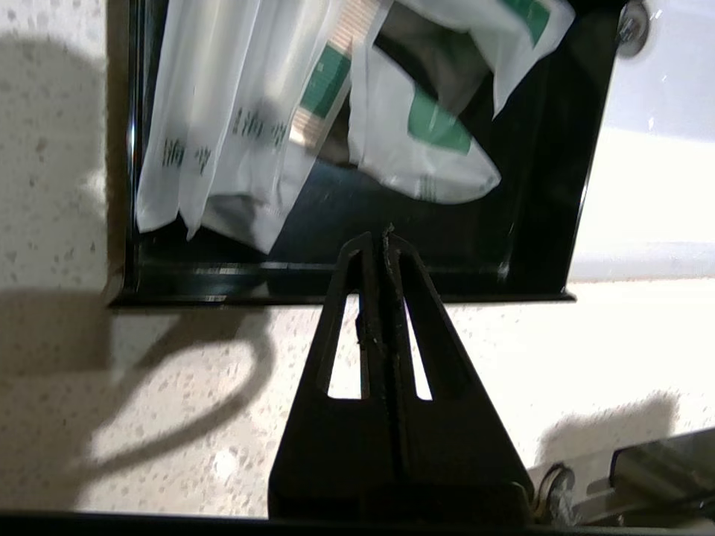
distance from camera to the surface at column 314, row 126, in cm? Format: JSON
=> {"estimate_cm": 22.4}
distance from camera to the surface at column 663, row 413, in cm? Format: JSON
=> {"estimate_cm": 37.9}
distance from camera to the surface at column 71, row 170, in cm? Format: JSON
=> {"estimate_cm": 18.9}
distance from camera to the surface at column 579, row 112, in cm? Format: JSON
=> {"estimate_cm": 25.2}
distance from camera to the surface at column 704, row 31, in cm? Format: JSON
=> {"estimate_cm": 41.2}
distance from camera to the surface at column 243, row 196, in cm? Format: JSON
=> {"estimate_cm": 21.1}
